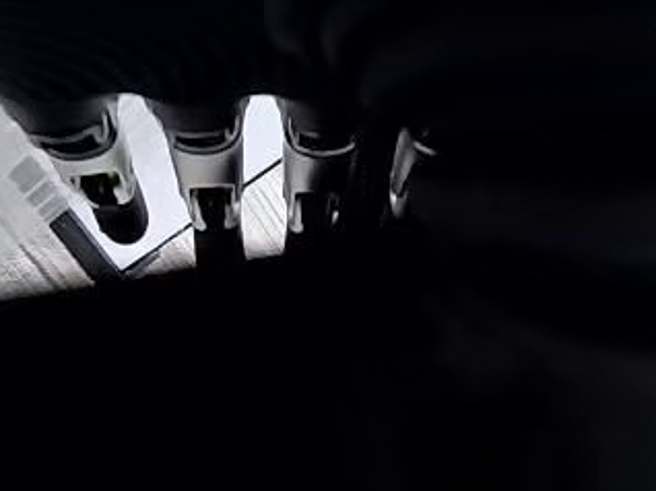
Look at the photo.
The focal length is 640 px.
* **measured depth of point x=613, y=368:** 3.2 inches
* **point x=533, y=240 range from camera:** 3.1 inches
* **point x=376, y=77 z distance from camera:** 3.1 inches
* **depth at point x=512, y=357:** 3.5 inches
